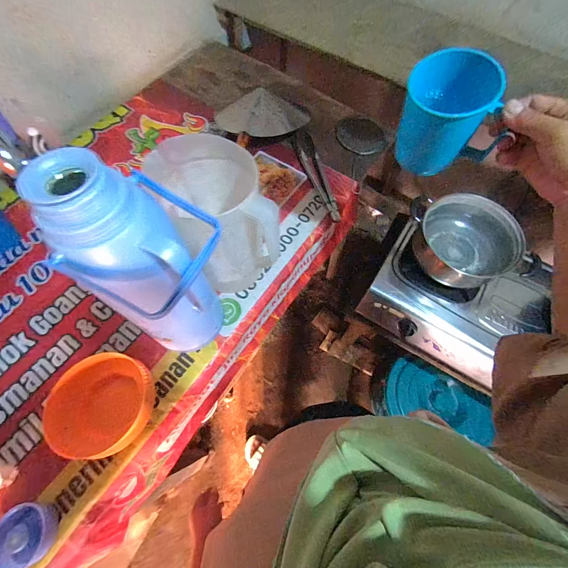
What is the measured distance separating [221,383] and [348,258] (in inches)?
37.05

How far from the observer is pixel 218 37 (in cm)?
106.1

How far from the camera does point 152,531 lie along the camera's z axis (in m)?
1.057

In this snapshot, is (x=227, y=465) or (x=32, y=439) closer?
(x=32, y=439)

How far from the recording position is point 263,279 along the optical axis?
0.605 m

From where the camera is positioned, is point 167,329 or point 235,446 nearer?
point 167,329

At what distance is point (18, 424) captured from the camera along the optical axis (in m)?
0.481

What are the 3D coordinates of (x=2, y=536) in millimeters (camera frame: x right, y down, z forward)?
(-391, 351, 392)

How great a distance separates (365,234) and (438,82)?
1181mm

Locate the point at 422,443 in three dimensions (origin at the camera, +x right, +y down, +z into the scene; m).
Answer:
(0.116, 0.134, 0.238)

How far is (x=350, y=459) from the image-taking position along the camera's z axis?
0.724ft

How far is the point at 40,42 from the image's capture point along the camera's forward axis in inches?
26.73

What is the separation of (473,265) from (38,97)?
1181 mm

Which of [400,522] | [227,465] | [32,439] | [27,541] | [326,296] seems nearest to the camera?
[400,522]

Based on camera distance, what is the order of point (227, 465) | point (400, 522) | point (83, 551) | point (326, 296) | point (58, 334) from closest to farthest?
point (400, 522) → point (83, 551) → point (58, 334) → point (227, 465) → point (326, 296)

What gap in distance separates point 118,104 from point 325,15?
0.753m

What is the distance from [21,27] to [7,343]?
2.331ft

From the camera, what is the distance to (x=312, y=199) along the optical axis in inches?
27.61

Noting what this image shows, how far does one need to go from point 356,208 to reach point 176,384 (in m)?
1.358

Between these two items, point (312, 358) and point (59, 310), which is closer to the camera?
point (59, 310)

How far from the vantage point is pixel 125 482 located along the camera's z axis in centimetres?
45.6

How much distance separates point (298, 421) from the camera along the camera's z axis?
119.3cm

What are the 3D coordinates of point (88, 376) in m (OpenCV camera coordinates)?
(-0.330, 0.156, 0.478)
